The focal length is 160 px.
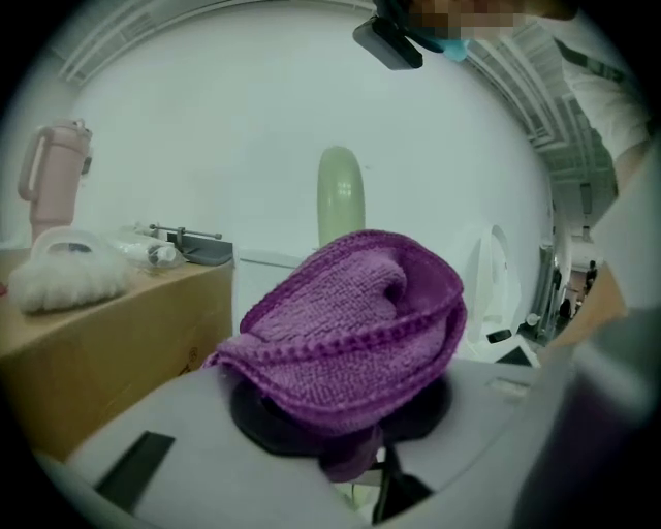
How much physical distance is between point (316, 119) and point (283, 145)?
0.167m

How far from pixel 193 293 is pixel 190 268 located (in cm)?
8.8

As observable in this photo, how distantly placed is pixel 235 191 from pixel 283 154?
205mm

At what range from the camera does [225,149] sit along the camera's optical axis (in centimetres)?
42.2

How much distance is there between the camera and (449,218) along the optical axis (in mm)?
563

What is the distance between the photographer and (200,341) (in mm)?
296

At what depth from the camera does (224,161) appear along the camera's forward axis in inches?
16.89

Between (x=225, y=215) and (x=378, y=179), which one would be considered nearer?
(x=225, y=215)

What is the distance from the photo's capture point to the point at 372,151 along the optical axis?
49.5 cm

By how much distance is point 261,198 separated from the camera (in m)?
0.466

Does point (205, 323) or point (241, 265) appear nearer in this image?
point (241, 265)

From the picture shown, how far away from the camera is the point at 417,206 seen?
53.9 centimetres

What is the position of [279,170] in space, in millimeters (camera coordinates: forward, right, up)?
(463, -174, 308)

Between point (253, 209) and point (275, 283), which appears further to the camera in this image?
point (253, 209)

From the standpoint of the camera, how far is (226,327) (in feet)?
1.421

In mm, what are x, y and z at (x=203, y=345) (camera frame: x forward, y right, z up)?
(307, -328, -213)

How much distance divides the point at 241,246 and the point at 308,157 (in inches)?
14.84
